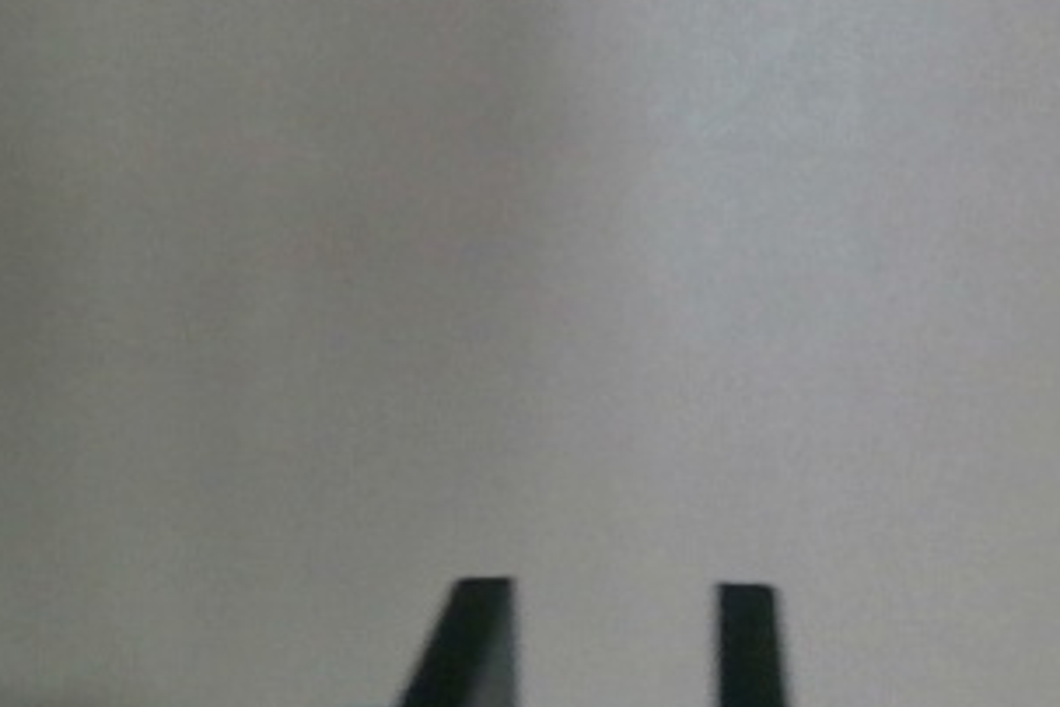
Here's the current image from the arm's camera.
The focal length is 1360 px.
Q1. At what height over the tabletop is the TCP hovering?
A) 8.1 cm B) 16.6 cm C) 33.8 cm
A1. C

